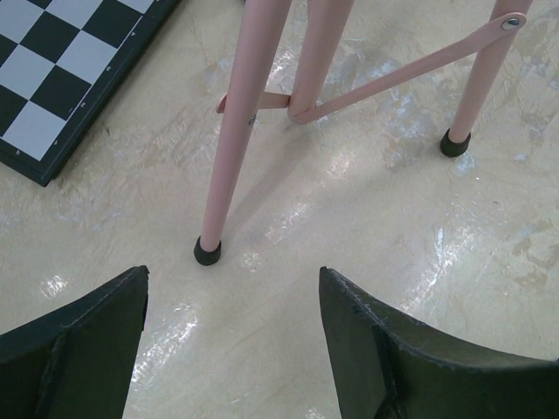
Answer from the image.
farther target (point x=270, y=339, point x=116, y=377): point x=270, y=339
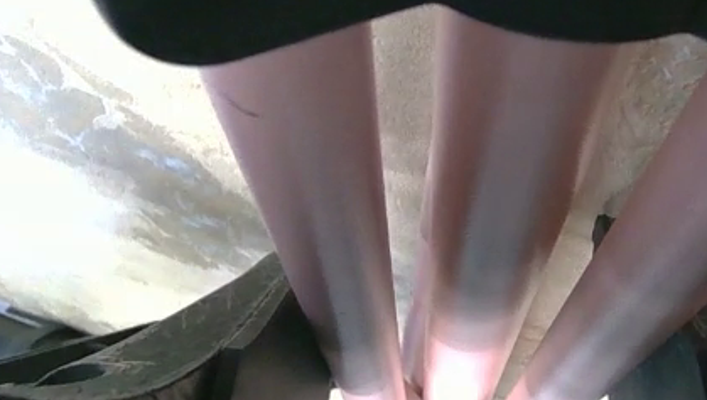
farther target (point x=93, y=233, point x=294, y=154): point x=93, y=233
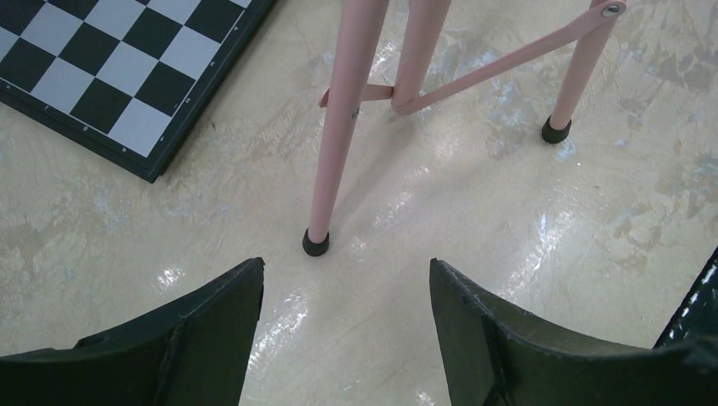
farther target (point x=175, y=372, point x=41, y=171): point x=41, y=171
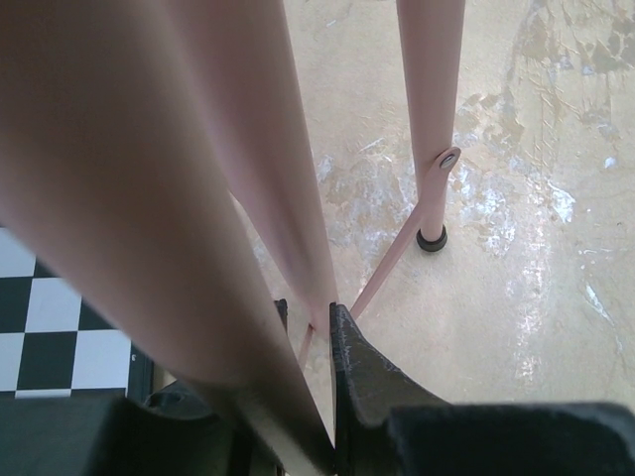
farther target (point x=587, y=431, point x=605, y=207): point x=605, y=207
